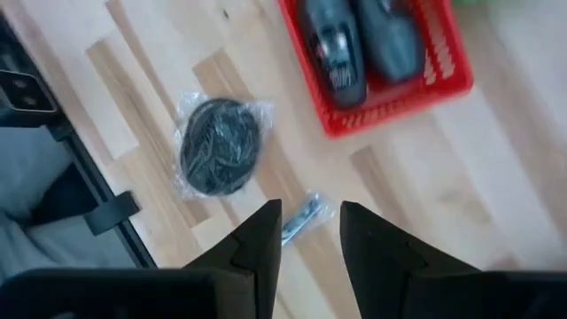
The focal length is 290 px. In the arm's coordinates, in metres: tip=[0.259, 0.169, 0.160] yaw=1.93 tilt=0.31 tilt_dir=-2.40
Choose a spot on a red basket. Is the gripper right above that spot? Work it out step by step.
Red basket: at (392, 101)
Where the gripper would land: (316, 168)
Error right in the image ≈ 0.064 m
Error up in the image ≈ 0.060 m
Image right, in the arm's axes = (cos(yaw), sin(yaw)) = (cos(1.93), sin(1.93)) = (-0.352, 0.936)
Image up, in the arm's axes = (-sin(yaw), cos(yaw)) = (-0.936, -0.352)
Move = error right * image right + error up * image up = 0.064 * (-0.352, 0.936) + 0.060 * (-0.936, -0.352) = (-0.079, 0.039) m
New position = tip + move = (0.259, 0.169) + (-0.079, 0.039) = (0.180, 0.208) m
Distance to move = sqrt((-0.079)^2 + 0.039^2) = 0.088 m
Lined up (within 0.02 m)? 0.088 >= 0.02, so no
